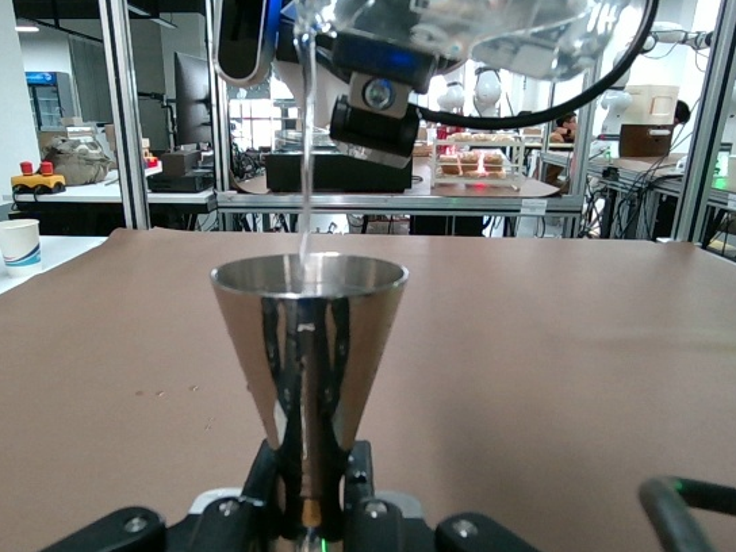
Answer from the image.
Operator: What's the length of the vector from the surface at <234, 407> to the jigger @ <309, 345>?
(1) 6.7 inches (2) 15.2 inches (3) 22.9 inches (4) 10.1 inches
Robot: 2
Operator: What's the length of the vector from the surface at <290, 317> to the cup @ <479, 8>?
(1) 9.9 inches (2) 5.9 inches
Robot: 2
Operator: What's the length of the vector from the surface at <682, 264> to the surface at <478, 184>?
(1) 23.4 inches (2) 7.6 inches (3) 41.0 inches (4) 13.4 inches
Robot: 3
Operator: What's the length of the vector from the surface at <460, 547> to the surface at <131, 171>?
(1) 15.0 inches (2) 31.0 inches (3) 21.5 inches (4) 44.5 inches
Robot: 4
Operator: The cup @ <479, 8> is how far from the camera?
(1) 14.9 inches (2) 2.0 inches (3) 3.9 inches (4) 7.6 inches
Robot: 4
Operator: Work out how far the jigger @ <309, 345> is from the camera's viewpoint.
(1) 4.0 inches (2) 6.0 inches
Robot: 1
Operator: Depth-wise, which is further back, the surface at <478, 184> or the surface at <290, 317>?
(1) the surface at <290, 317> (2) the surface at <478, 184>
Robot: 2
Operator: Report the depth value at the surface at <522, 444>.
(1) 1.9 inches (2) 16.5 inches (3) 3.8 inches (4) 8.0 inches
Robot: 2
